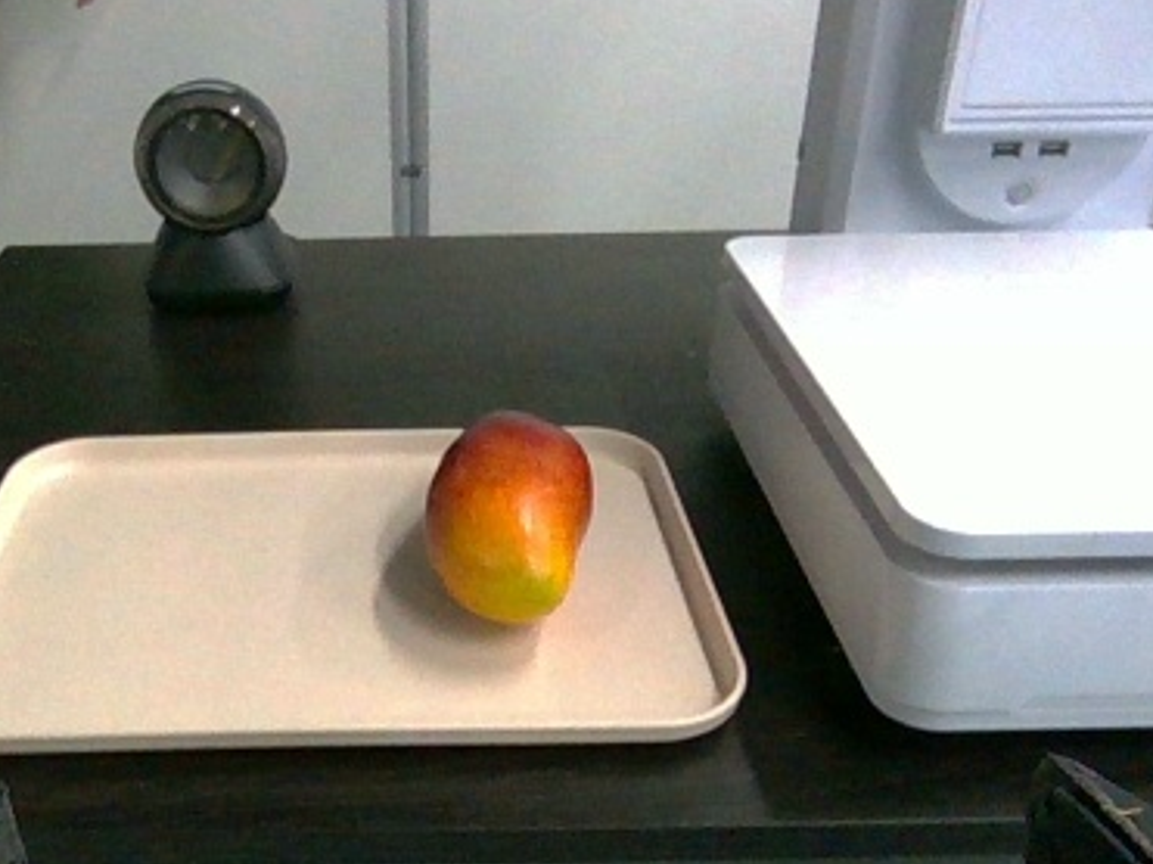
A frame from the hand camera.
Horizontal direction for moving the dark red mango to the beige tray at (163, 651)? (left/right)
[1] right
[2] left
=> 2
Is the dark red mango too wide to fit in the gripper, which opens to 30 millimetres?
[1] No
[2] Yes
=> 2
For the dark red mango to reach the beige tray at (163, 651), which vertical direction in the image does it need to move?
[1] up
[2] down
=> 2
